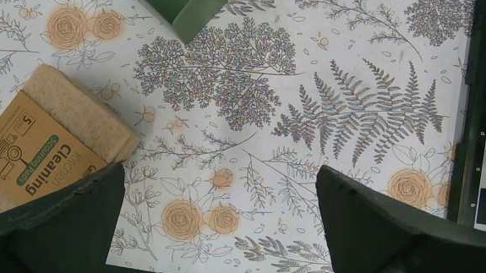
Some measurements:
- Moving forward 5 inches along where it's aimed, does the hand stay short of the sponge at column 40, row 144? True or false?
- false
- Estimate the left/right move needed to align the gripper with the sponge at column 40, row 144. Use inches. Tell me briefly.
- Should be 5.8 inches to the left.
